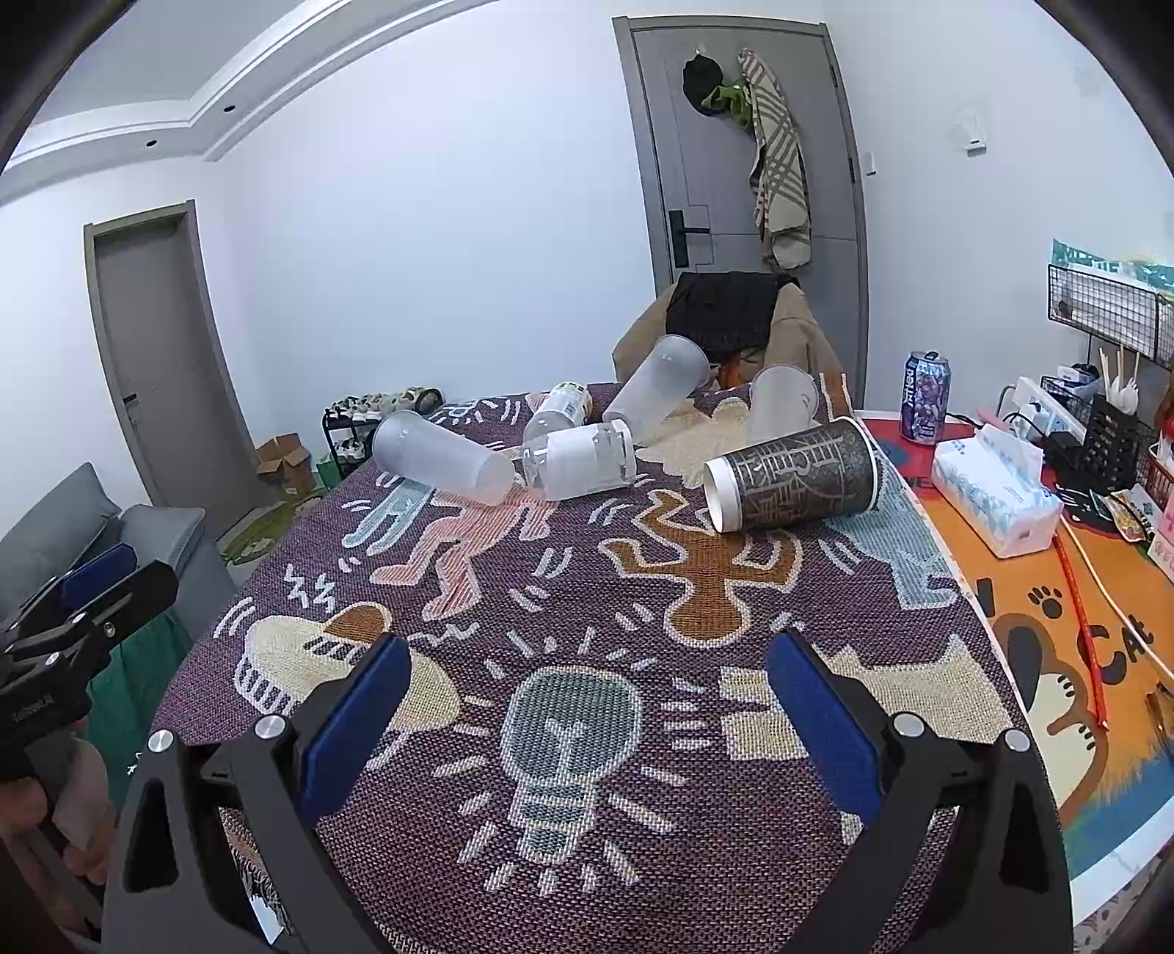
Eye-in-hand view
Q: Someone named the side of the small bottle at column 572, row 461 that the tissue pack is on and got it wrong. Which side did they name, right or left?
A: left
Q: Pushing the tissue pack in a straight line until it touches the small bottle at column 572, row 461: which way does the tissue pack travel in the camera's view, left or right?
A: left
Q: The dark patterned paper cup would vanish from the frame earliest under a pan in which direction, right or left?
A: left
Q: Say the dark patterned paper cup is blown leftward. Does it drift toward the edge or the middle of the image?
A: the middle
